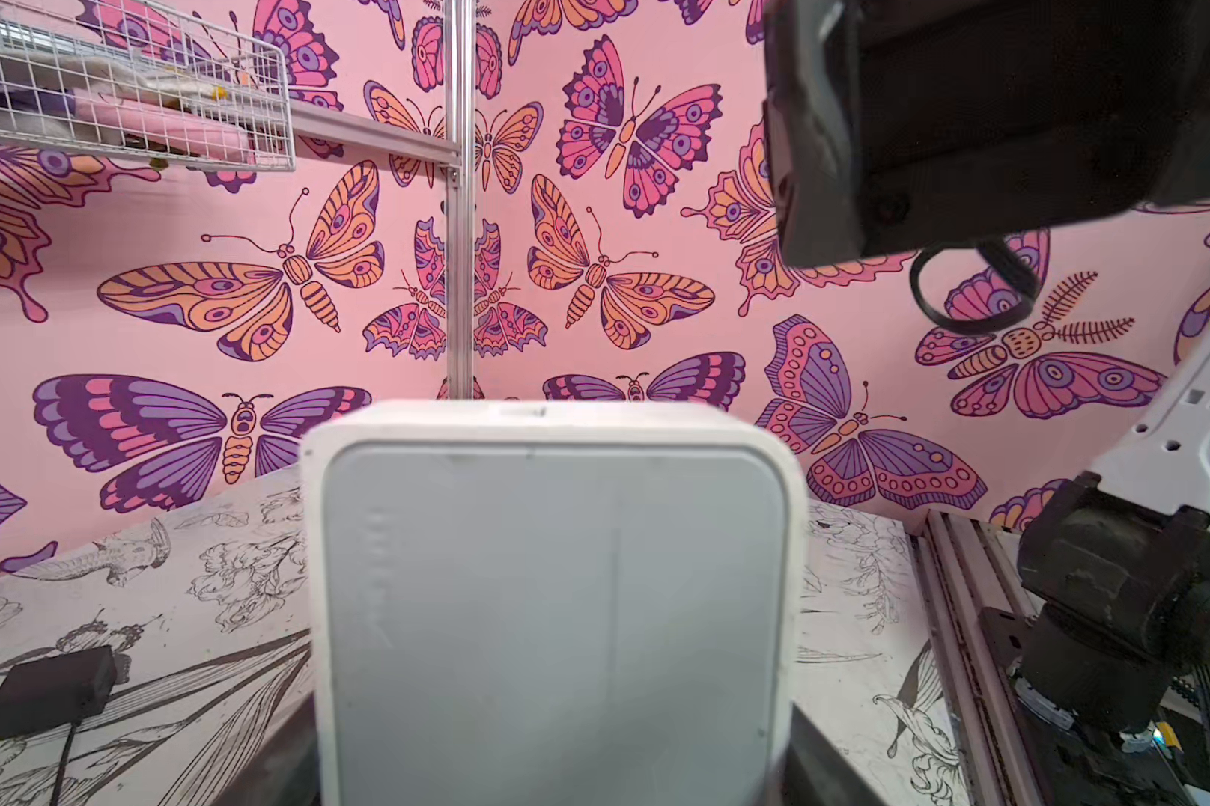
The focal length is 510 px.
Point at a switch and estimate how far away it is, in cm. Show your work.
Location: (555, 638)
Opposite edges: (312, 637), (795, 637)
Apparent size = 795 - 312 = 483 px
Actual size ≈ 7.0 cm
Depth = focal length * actual size / apparent size = 510 * 7.0 / 483 = 7.4 cm
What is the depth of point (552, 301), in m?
0.828
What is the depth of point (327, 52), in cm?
62.9
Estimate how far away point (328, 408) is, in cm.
71.6
